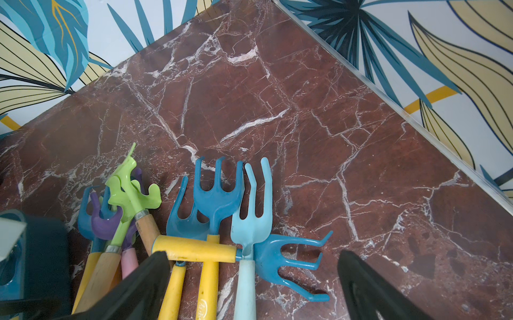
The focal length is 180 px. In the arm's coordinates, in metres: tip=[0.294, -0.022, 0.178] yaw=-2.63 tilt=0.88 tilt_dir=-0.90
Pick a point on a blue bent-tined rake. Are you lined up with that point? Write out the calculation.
Blue bent-tined rake: at (286, 263)
Where the gripper would land if lowered vertically: (273, 249)
Error right in the image: about 0.014 m
Error up in the image: about -0.015 m
Image right, in the arm's axes = (cos(yaw), sin(yaw)) = (cos(-2.63), sin(-2.63)) = (-0.872, -0.490)
Image up, in the arm's axes = (-sin(yaw), cos(yaw)) = (0.490, -0.872)
Move = error right * image right + error up * image up = 0.014 * (-0.872, -0.490) + (-0.015) * (0.490, -0.872) = (-0.020, 0.006) m
Goal = tip + move = (0.294, -0.022) + (-0.020, 0.006) = (0.274, -0.016) m
Distance to move = sqrt((-0.020)^2 + 0.006^2) = 0.021 m
Lined up (within 0.02 m)? 0.021 >= 0.02, so no
